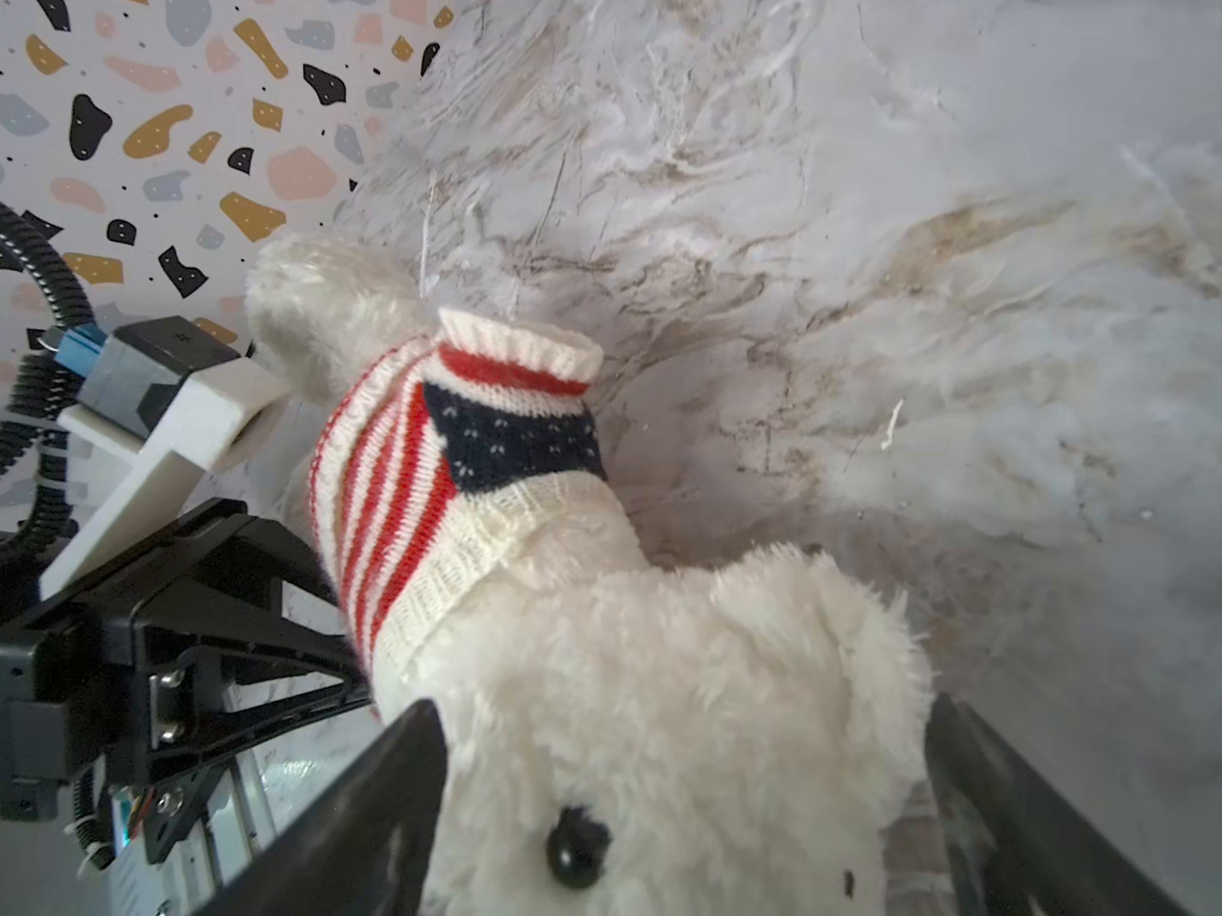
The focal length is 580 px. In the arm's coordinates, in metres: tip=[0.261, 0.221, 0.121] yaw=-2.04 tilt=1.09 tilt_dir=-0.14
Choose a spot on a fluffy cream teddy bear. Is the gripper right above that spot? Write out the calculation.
Fluffy cream teddy bear: pixel (683, 722)
Spot straight below the gripper: (728, 728)
Offset right in the picture ≈ -0.007 m
Offset up in the picture ≈ 0.001 m
Picture right, in the arm's axes = (cos(yaw), sin(yaw)) = (cos(-2.04), sin(-2.04)) = (-0.452, -0.892)
Picture up, in the arm's axes = (-sin(yaw), cos(yaw)) = (0.892, -0.452)
Move = offset right · picture right + offset up · picture up = -0.007 · (-0.452, -0.892) + 0.001 · (0.892, -0.452) = (0.004, 0.006) m
Target = tip + move = (0.261, 0.221) + (0.004, 0.006) = (0.265, 0.227) m
Length of the move = √(0.004² + 0.006²) = 0.007 m
Lined up (within 0.02 m)? 0.007 < 0.02, so yes
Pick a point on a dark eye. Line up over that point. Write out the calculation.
Dark eye: pixel (575, 846)
Spot straight below the gripper: (728, 728)
Offset right in the picture ≈ -0.024 m
Offset up in the picture ≈ -0.017 m
Picture right, in the arm's axes = (cos(yaw), sin(yaw)) = (cos(-2.04), sin(-2.04)) = (-0.452, -0.892)
Picture up, in the arm's axes = (-sin(yaw), cos(yaw)) = (0.892, -0.452)
Move = offset right · picture right + offset up · picture up = -0.024 · (-0.452, -0.892) + (-0.017) · (0.892, -0.452) = (-0.004, 0.029) m
Target = tip + move = (0.261, 0.221) + (-0.004, 0.029) = (0.257, 0.250) m
Length of the move = √((-0.004)² + 0.029²) = 0.029 m
Lined up before moving (within 0.02 m)? 0.029 ≥ 0.02, so no
